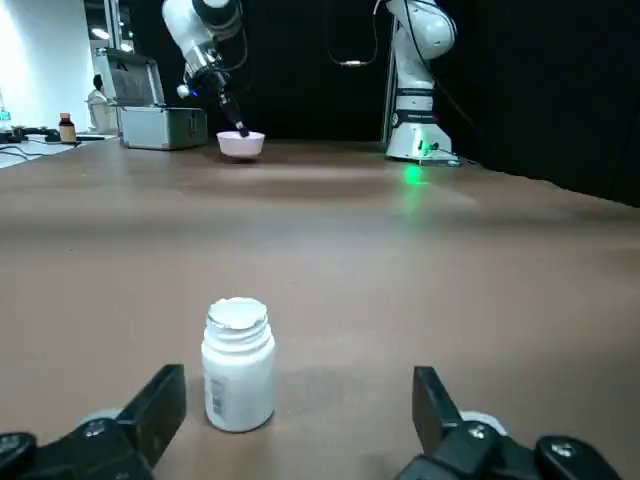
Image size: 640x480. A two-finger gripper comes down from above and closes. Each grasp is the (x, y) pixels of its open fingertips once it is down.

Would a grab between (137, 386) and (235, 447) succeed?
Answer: No

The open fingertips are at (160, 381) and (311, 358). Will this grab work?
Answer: Yes

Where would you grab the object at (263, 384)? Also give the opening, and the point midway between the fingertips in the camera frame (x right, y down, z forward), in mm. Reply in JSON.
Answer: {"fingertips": [[179, 375], [297, 364]], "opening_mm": 56, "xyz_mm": [-39, 59, 185]}

